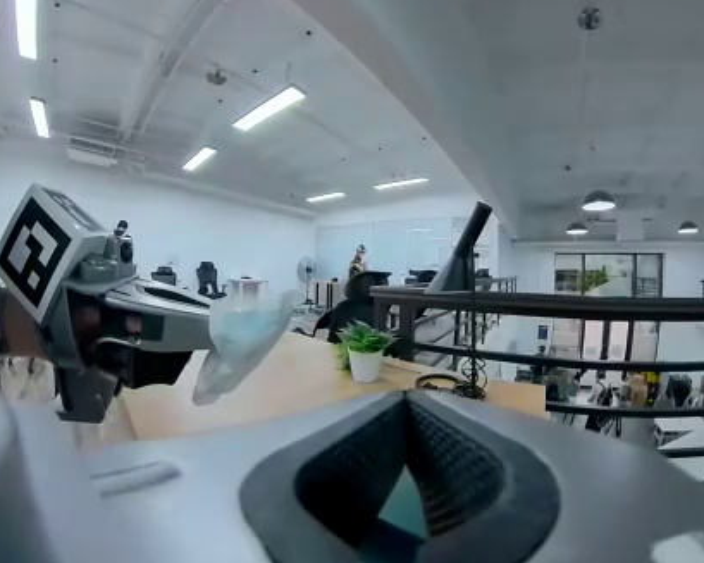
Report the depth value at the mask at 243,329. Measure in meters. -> Its depth is about 0.181 meters.
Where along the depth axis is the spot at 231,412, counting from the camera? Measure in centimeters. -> I'd say 58.3 centimeters.
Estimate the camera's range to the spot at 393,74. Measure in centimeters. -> Maybe 117.9 centimeters.
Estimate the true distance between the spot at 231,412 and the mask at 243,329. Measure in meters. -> 0.533 meters
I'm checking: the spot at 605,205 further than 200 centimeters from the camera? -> Yes.
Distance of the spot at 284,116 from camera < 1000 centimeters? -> Yes.
